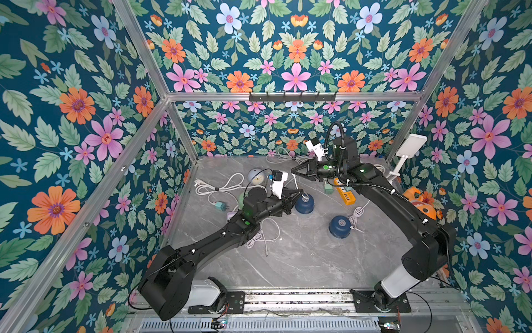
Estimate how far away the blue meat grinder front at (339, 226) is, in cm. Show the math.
Real span ≈ 9.5 cm
Endpoints: (339, 214), (339, 238)
Span in pixels = 238 − 214 = 24 px
Focal length ≈ 200 px
Distance from the camera = focal length × real span ÷ span in pixels = 200 × 9.5 ÷ 24 = 79.2 cm
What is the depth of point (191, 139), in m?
1.169
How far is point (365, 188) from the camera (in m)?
0.552
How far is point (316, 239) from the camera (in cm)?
91.1
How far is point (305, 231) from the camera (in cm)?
93.6
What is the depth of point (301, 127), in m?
1.109
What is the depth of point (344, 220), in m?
0.843
